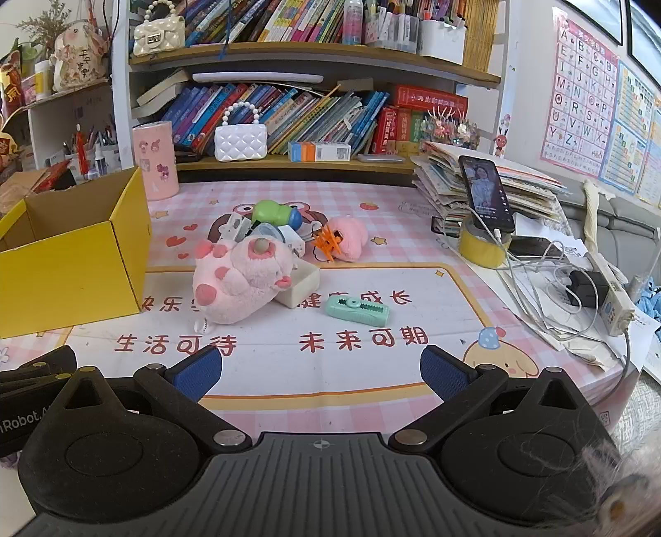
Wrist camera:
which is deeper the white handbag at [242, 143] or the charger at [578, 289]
the white handbag
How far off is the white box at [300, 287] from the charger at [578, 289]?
402 millimeters
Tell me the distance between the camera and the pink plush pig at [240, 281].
278 millimeters
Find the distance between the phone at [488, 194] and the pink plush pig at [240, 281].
419 millimeters
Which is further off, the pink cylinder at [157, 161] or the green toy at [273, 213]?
the pink cylinder
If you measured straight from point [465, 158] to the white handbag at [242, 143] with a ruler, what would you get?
485 millimeters
